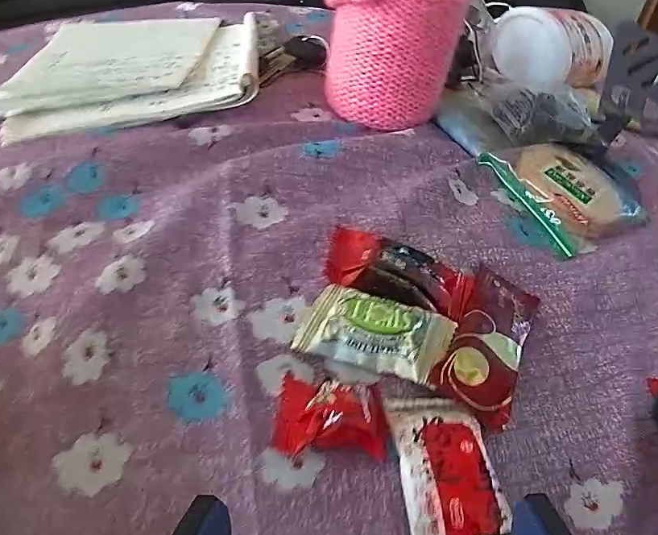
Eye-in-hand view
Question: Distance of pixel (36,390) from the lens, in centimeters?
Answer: Close to 15.6 cm.

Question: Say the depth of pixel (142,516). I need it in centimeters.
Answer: I'd say 13.2 cm.

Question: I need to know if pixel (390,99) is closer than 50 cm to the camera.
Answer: yep

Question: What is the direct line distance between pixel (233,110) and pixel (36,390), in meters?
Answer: Somewhere around 0.211 m.

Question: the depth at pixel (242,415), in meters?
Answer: Its depth is about 0.161 m.

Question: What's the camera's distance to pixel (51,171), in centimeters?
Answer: 22.5 cm or so.

